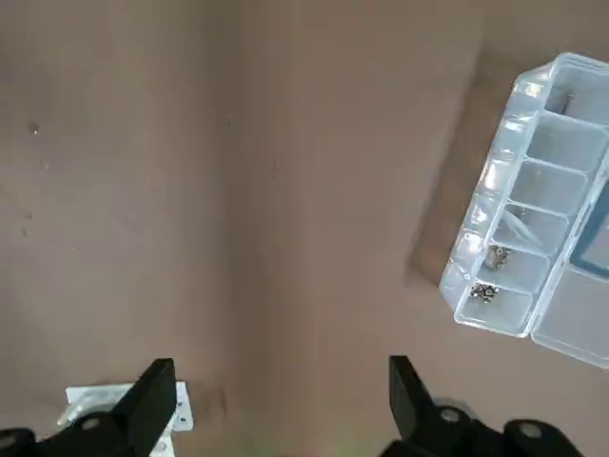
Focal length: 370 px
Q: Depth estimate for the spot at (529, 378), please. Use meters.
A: about 0.641m
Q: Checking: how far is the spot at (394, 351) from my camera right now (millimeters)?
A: about 634mm
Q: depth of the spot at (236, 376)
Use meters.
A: about 0.652m
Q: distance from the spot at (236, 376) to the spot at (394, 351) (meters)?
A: about 0.281m
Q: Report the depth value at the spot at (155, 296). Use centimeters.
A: about 61.5cm
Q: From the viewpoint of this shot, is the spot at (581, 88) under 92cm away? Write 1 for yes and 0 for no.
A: 1
